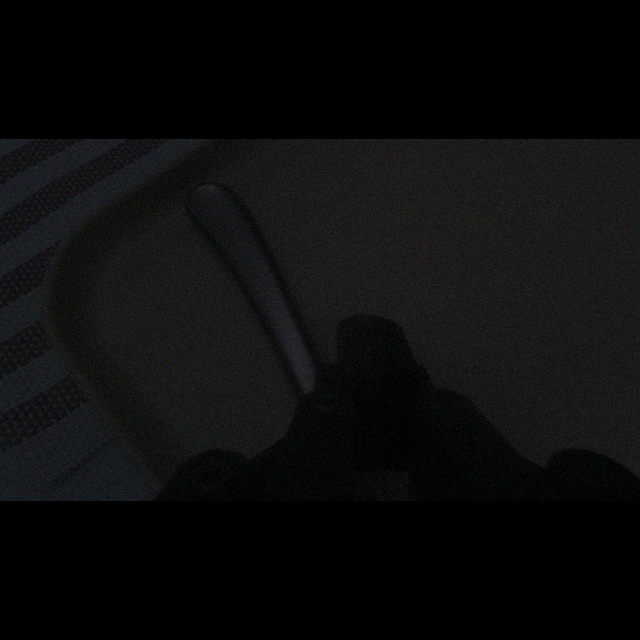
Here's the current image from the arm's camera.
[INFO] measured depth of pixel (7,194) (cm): 13.6
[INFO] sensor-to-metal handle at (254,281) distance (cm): 11.9
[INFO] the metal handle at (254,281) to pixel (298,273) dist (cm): 1.6
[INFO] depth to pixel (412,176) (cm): 13.5
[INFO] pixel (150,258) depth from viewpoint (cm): 12.5
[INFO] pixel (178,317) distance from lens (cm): 11.9
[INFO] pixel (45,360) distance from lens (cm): 11.8
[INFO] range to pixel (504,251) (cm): 12.7
